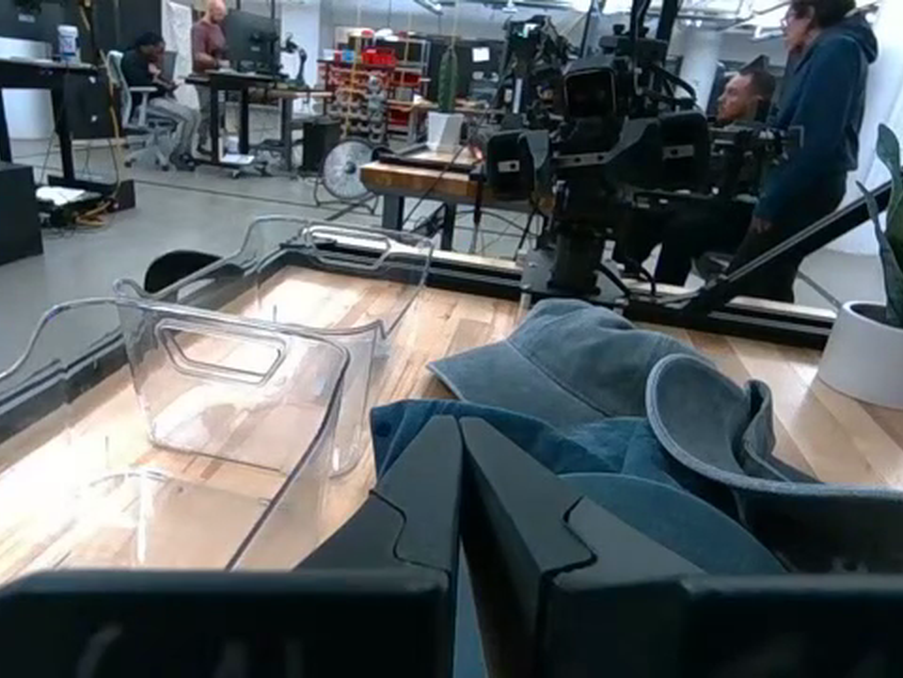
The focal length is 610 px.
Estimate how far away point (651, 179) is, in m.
0.522
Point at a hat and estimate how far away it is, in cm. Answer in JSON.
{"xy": [851, 528], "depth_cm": 26.1}
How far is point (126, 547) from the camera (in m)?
0.312
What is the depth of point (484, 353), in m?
0.493
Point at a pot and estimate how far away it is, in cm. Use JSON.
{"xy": [885, 364], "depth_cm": 56.4}
